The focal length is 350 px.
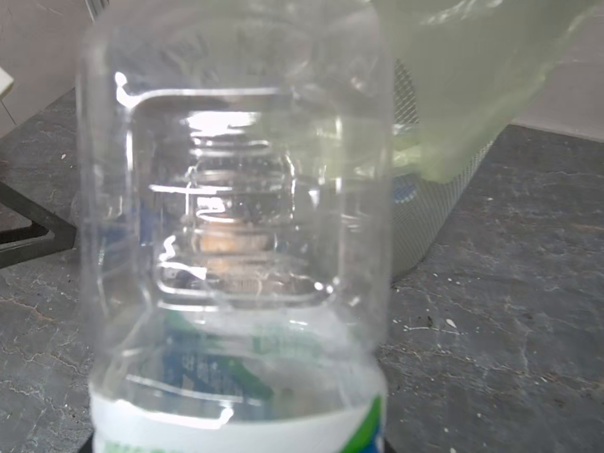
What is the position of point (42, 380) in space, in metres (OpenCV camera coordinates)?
(-0.247, 0.138, 0.296)

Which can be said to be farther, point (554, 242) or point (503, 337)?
point (554, 242)

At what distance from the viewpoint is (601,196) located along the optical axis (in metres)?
0.480

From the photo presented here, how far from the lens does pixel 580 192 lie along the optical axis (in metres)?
0.484

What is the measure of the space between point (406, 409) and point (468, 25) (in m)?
0.270

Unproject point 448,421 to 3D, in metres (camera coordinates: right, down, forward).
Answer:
(0.112, 0.146, 0.311)

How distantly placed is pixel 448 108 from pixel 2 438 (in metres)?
0.408

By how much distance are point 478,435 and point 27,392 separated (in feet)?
1.281

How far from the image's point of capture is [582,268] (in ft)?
1.359

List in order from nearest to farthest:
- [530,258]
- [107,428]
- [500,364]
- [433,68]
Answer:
[107,428] → [433,68] → [500,364] → [530,258]

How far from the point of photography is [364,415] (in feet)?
0.229

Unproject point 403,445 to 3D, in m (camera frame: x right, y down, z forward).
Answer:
(0.075, 0.161, 0.297)

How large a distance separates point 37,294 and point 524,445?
1.552ft

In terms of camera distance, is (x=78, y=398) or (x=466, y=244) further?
(x=466, y=244)

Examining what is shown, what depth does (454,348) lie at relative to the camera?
0.349 metres

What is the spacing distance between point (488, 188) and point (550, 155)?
4.38 inches

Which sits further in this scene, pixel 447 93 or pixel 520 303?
pixel 520 303

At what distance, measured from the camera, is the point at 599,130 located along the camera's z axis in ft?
1.859

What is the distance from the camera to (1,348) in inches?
12.19

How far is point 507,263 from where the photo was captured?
16.23 inches

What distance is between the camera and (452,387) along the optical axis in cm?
32.8

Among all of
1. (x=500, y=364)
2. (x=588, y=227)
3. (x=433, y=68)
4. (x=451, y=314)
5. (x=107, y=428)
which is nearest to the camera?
(x=107, y=428)
